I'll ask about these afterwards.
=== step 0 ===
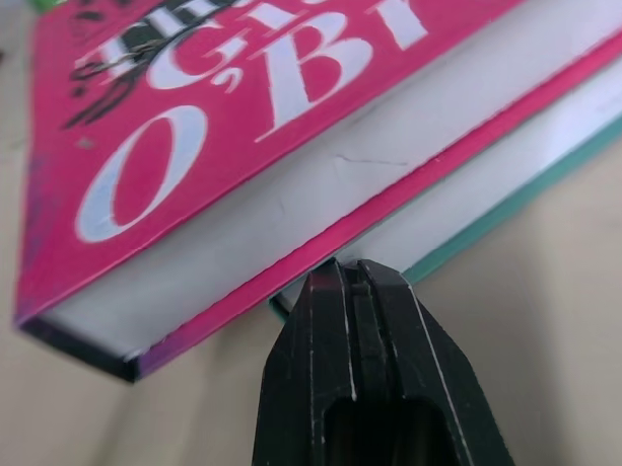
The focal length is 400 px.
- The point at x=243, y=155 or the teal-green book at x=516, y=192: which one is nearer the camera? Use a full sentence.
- The nearer to the camera, of the point at x=243, y=155 and the teal-green book at x=516, y=192, is the point at x=243, y=155.
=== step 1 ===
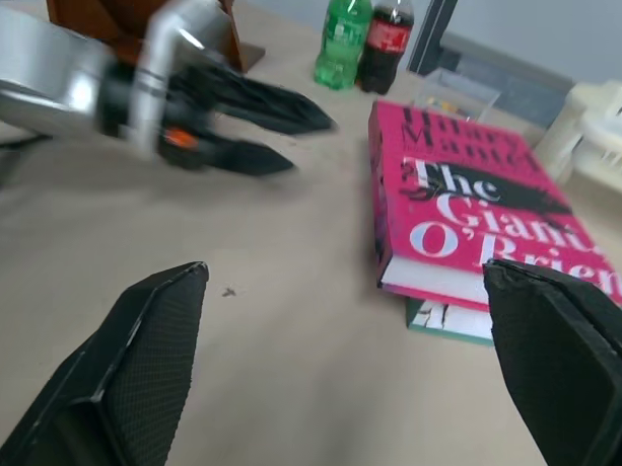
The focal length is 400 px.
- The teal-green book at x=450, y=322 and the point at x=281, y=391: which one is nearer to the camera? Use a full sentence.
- Weighing the teal-green book at x=450, y=322 against the point at x=281, y=391 for camera distance, the nearer is the point at x=281, y=391.
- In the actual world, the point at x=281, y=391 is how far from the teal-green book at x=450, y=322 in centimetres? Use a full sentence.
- The 3D distance between the point at x=281, y=391 and the teal-green book at x=450, y=322 comes to 12.8 centimetres.
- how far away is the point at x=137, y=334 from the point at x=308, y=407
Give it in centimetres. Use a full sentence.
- As the crow flies, the point at x=308, y=407 to the point at x=137, y=334 is 16.9 centimetres.
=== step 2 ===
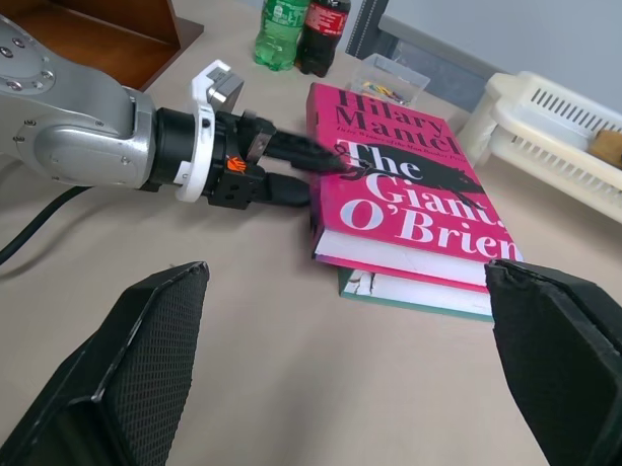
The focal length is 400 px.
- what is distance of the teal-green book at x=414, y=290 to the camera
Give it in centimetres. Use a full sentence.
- From the viewpoint of this photo, the teal-green book at x=414, y=290 is 31.6 centimetres away.
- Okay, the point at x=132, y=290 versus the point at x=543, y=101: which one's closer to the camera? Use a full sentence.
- Looking at the point at x=132, y=290 and the point at x=543, y=101, what sits nearer the lens is the point at x=132, y=290.
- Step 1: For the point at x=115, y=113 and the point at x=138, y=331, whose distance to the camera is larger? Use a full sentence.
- Of the point at x=115, y=113 and the point at x=138, y=331, the one with the larger depth is the point at x=115, y=113.
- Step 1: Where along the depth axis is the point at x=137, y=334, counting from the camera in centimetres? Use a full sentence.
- Judging by eye, the point at x=137, y=334 is 6.5 centimetres from the camera.
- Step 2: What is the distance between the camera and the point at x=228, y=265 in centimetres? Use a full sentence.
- The depth of the point at x=228, y=265 is 29.0 centimetres.
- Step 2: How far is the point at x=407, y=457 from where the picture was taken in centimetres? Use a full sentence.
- The camera depth at the point at x=407, y=457 is 22.7 centimetres.
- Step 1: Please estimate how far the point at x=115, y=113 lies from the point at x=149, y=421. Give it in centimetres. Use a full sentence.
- The point at x=149, y=421 lies at a distance from the point at x=115, y=113 of about 22.4 centimetres.
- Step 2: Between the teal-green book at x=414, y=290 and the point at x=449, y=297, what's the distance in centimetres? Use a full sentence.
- The 3D distance between the teal-green book at x=414, y=290 and the point at x=449, y=297 comes to 3.0 centimetres.
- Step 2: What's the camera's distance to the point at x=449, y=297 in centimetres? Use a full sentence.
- The distance between the camera and the point at x=449, y=297 comes out to 32.2 centimetres.
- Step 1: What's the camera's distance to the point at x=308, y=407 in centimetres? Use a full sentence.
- The point at x=308, y=407 sits 21.3 centimetres from the camera.
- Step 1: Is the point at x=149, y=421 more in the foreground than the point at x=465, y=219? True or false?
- True
